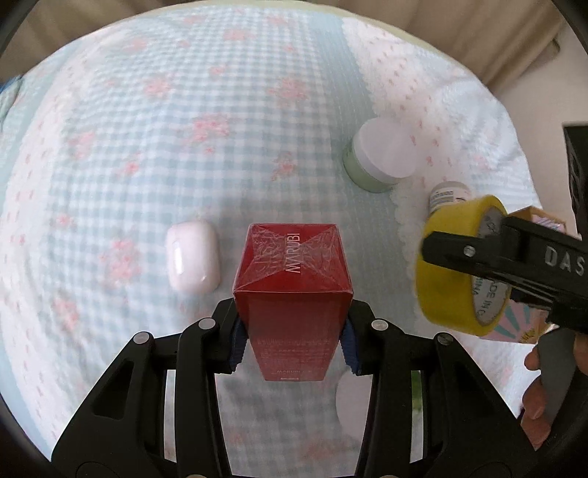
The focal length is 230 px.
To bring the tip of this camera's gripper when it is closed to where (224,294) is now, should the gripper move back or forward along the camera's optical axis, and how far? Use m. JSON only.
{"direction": "forward", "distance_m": 0.051}

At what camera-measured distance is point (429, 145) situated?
27.8cm

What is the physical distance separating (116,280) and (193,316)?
0.087 meters

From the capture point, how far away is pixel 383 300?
0.210 m

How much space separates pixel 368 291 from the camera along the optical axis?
209mm

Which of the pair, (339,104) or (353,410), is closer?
(353,410)

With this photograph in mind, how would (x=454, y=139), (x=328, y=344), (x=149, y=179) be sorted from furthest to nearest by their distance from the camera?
(x=454, y=139), (x=149, y=179), (x=328, y=344)

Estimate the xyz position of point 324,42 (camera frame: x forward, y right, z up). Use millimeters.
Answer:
(294, 54, 323)

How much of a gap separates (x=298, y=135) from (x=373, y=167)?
0.088 meters

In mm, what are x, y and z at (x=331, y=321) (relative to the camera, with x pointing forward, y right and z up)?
(86, 16, -39)

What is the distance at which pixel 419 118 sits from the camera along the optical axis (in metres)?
0.289

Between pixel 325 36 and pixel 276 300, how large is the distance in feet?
1.452

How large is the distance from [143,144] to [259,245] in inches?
8.11

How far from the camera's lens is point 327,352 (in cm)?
10.2

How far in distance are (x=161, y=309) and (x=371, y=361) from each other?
17.9 cm

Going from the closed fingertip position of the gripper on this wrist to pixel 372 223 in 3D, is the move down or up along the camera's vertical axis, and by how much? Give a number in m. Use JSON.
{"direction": "up", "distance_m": 0.038}

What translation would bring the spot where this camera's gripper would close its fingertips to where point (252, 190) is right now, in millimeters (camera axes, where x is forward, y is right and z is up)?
(78, -39, 69)

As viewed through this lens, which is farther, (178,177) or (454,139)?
(454,139)

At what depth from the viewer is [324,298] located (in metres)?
0.078

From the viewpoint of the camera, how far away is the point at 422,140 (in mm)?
277

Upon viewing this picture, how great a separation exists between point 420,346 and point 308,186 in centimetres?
18.0

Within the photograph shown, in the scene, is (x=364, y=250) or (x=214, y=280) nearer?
(x=214, y=280)

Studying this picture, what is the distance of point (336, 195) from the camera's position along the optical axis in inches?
8.92

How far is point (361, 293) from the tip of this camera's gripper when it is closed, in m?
0.106

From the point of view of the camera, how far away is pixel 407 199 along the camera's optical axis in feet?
0.807

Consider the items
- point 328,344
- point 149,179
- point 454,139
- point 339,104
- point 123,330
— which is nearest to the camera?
point 328,344

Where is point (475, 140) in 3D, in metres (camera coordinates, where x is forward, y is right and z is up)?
(0.318, 0.365, 0.175)
